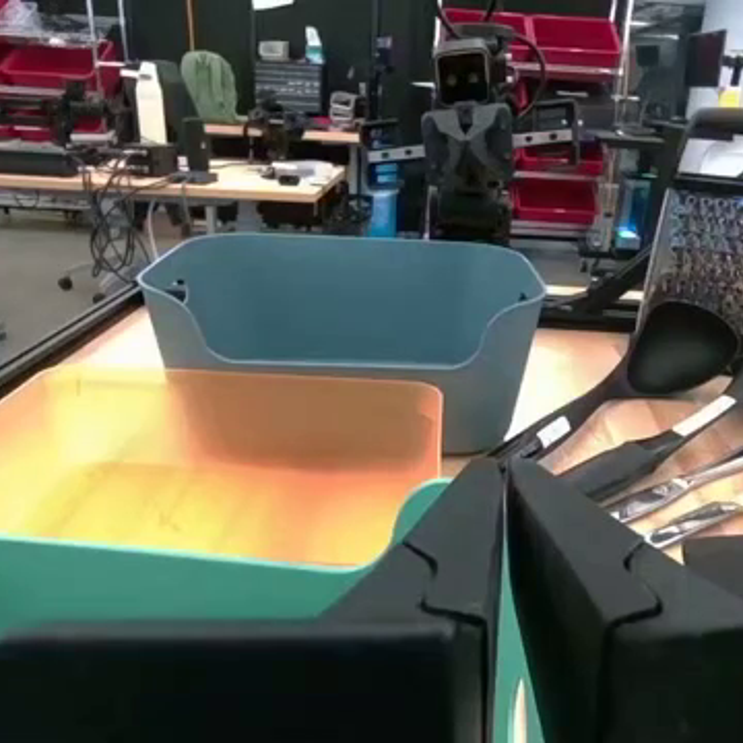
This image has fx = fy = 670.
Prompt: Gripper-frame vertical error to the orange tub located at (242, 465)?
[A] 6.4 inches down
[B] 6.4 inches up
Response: [A] 6.4 inches down

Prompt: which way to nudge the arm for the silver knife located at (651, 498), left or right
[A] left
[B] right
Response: [B] right

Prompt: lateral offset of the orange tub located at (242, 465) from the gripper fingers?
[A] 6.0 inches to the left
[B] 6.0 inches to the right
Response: [A] 6.0 inches to the left

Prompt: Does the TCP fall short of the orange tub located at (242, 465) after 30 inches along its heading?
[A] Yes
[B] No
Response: [B] No

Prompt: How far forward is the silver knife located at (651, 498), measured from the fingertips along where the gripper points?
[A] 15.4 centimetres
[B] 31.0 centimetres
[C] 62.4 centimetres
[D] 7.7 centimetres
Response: [B] 31.0 centimetres

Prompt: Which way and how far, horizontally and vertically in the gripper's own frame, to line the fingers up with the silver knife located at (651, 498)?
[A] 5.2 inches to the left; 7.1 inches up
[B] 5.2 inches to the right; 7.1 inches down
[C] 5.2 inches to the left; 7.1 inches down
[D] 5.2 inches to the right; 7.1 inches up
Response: [B] 5.2 inches to the right; 7.1 inches down

